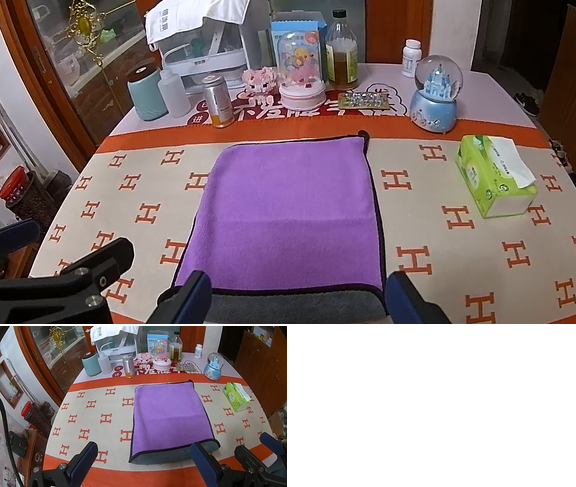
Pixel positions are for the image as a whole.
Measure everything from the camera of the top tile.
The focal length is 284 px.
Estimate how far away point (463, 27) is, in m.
0.623
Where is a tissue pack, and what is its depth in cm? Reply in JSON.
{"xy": [498, 177], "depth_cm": 35.0}
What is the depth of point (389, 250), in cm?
36.9
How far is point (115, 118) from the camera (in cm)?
106.6
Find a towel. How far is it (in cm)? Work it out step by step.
Position in the image: (288, 223)
Endpoints: (185, 246), (382, 225)
Span in pixels = √((382 - 185)² + (246 - 225)²) = 198 px
True span ≈ 29.1 cm
Distance = focal length × true span / span in pixels = 284 × 29.1 / 198 = 41.7 cm
